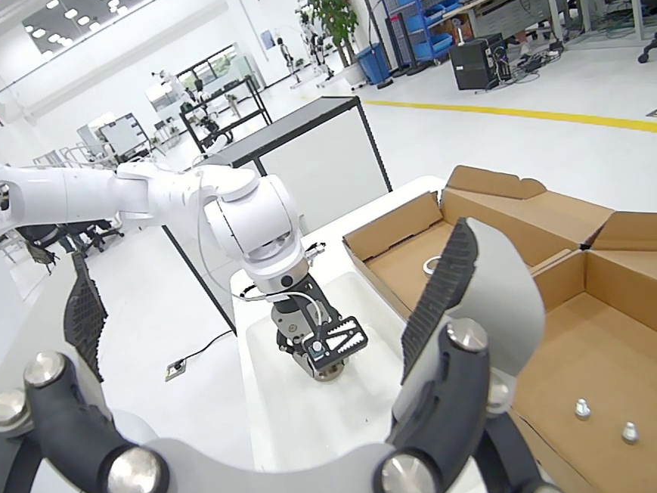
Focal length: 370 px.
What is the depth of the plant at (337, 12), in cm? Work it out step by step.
Real size ≈ 48.1 cm
Edge pixels: (319, 24), (350, 5)
Size in pixels = √((350 - 319)² + (24 - 5)²) = 36 px
Depth = focal length · real size / size in pixels = 370 · 48.1 / 36 = 494.4 cm
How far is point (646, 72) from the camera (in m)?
2.255
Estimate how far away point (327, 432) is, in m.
0.465
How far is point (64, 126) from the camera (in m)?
6.335
